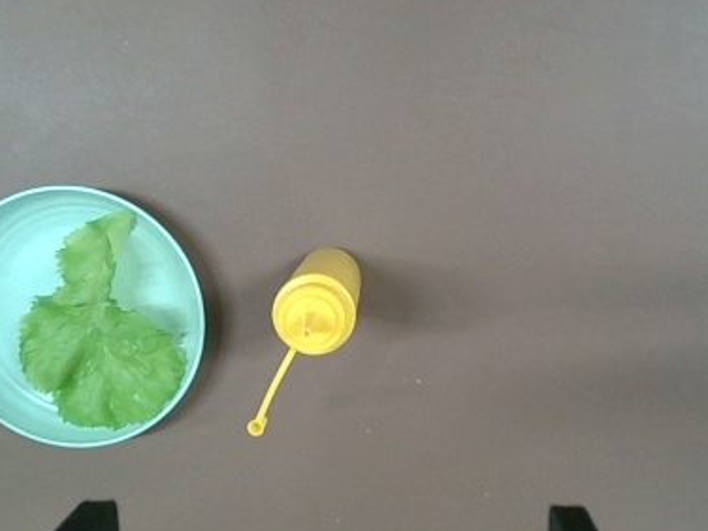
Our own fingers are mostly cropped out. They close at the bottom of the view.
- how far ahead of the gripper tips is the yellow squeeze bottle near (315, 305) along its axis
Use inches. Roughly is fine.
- 10 in
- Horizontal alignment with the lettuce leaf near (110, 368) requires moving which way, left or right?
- Left
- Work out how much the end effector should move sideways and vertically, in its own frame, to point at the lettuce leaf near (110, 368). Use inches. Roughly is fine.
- Left: 8 in; down: 3 in
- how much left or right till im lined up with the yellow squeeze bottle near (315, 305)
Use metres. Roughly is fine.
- Left: 0.03 m
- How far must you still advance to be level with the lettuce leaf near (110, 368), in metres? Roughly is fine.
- 0.39 m
